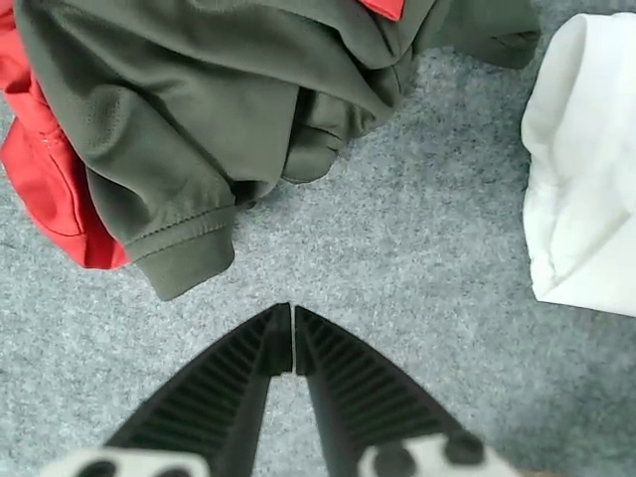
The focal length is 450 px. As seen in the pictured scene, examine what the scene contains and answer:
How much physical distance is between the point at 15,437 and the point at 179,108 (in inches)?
9.76

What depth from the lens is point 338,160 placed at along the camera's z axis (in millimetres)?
230

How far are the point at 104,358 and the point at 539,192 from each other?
25.4 centimetres

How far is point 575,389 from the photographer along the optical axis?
0.773 ft

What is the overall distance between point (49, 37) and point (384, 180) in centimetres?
15.2

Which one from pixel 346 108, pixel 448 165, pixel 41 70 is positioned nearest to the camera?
pixel 41 70

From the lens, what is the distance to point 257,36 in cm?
17.2

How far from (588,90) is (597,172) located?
0.113 ft

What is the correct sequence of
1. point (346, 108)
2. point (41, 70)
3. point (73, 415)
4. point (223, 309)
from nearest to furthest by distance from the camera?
1. point (41, 70)
2. point (346, 108)
3. point (223, 309)
4. point (73, 415)

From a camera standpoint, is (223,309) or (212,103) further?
(223,309)

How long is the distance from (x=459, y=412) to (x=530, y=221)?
10.9 cm

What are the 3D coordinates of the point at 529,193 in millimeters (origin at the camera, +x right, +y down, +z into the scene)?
(103, -23, 218)

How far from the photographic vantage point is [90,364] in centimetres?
26.9

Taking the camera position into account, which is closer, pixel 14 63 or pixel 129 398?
pixel 14 63

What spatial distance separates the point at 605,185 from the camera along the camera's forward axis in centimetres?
19.3

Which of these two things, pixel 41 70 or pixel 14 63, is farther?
pixel 14 63

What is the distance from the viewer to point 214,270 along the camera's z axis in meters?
0.18

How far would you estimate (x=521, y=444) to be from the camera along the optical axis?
244 millimetres

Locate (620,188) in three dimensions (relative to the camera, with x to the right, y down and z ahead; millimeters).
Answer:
(131, -22, 193)

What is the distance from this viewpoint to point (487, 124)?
0.716ft

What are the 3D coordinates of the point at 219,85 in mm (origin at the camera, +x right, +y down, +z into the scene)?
(-37, -59, 173)

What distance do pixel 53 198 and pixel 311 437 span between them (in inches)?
7.29

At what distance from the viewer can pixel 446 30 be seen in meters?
0.20
